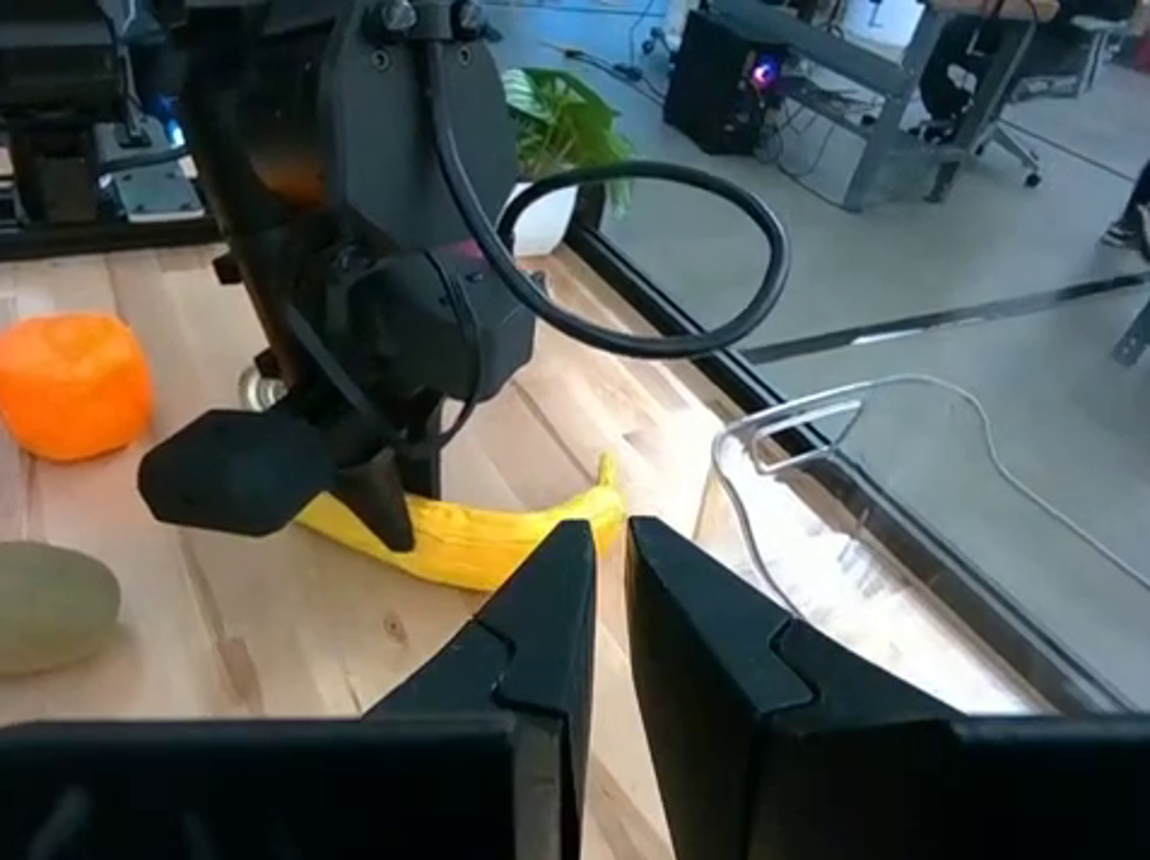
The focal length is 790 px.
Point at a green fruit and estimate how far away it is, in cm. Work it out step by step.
Position in the image: (10, 603)
Opposite edges: (9, 543), (9, 673)
Apparent span = 673 − 543 = 130 px
Actual span ≈ 4.9 cm
Depth = focal length × actual span ÷ apparent span = 790 × 4.9 ÷ 130 = 29.8 cm
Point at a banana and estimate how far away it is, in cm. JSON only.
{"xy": [476, 543], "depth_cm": 36.1}
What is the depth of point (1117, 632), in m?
1.64
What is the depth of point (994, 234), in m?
3.25
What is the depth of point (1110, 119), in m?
4.68
